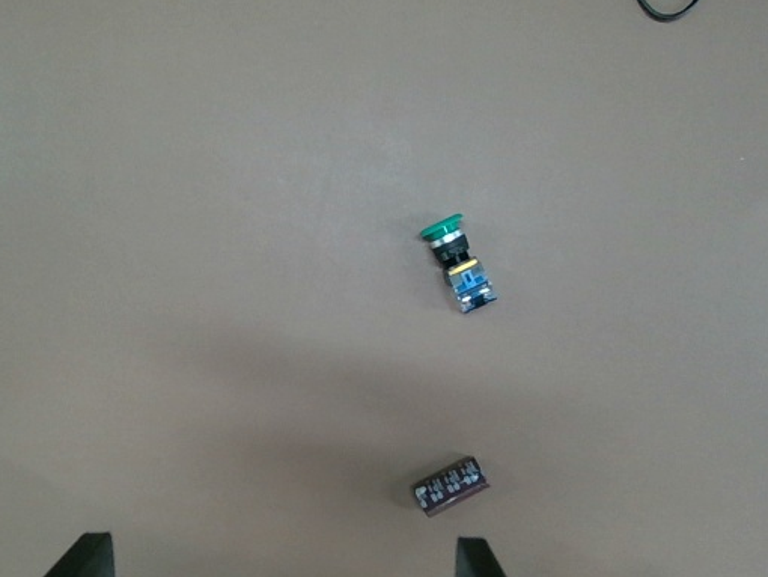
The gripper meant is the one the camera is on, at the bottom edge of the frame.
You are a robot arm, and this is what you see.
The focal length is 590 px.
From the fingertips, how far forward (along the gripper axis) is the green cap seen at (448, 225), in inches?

Close to 13.0 inches.

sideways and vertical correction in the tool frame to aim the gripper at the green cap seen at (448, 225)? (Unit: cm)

It's 11.2 centimeters right and 11.6 centimeters up in the gripper's frame.

